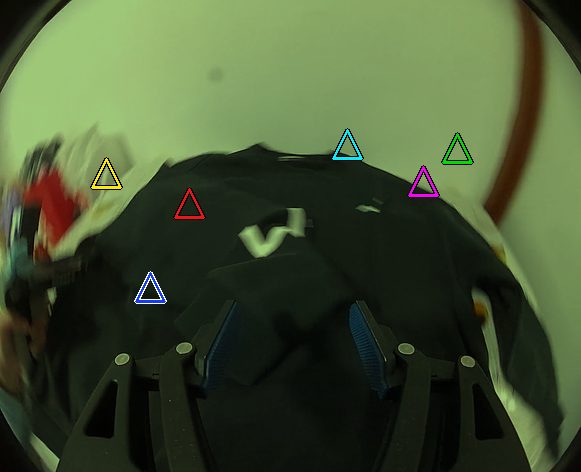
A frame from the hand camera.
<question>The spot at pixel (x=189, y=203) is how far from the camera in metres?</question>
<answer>0.305</answer>
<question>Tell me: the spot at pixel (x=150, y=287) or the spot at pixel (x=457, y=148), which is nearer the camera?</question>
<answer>spot at pixel (x=150, y=287)</answer>
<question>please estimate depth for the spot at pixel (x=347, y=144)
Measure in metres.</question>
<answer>0.495</answer>
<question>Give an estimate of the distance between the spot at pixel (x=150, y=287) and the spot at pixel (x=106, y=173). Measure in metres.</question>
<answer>0.567</answer>
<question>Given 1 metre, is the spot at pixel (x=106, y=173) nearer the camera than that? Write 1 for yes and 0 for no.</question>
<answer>1</answer>
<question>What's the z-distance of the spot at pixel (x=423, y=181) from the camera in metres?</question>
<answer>0.459</answer>
